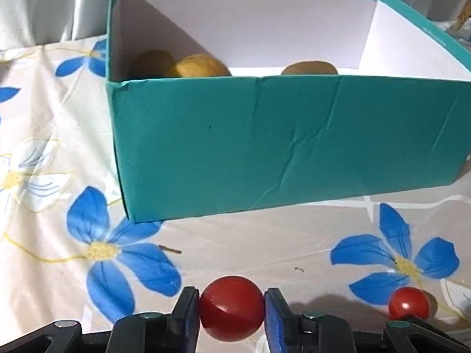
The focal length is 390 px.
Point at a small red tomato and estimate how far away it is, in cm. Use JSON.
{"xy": [232, 305], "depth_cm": 13.5}
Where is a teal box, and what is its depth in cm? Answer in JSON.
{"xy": [252, 138], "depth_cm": 22.4}
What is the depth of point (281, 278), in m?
0.241
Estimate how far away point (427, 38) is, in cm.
31.4
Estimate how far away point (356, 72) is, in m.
0.435
